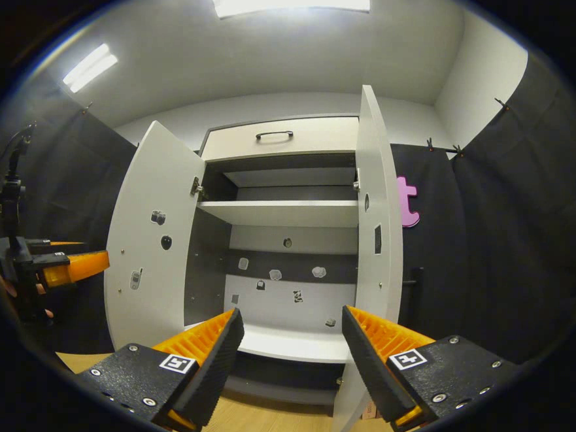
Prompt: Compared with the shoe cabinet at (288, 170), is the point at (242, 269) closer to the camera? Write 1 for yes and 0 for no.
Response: 0

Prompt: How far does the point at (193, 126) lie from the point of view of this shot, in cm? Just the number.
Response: 240

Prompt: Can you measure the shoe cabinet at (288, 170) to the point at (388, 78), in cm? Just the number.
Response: 236

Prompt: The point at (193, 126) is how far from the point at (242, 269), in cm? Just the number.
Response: 250

